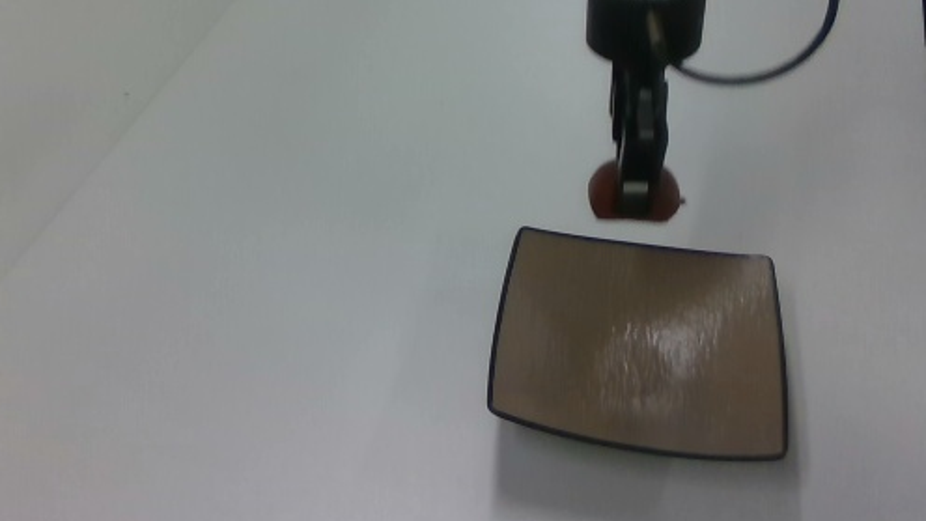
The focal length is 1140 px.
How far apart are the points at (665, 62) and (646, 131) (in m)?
0.046
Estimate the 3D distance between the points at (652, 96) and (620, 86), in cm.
2.8
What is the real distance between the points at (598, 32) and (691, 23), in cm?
5.8
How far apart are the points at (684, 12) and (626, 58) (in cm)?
4.6
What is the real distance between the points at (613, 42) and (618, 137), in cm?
7.6
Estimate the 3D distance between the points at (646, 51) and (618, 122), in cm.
6.5
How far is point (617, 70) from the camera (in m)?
0.789
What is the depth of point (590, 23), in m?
0.753
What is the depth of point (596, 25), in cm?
74.5
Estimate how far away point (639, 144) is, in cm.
73.5
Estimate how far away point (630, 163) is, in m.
0.752
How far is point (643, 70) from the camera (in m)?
0.736
